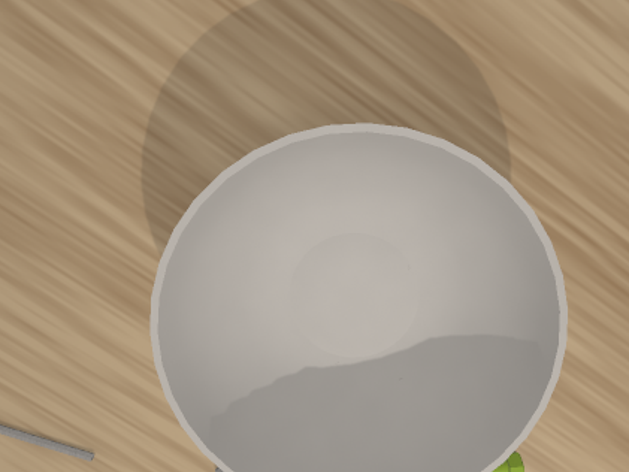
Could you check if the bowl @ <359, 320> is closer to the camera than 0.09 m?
No
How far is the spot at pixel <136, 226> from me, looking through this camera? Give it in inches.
9.2 in
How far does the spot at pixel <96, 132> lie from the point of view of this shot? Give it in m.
0.227 m
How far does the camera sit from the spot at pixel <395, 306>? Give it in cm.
23.0 cm
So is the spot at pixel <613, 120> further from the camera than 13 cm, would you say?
Yes
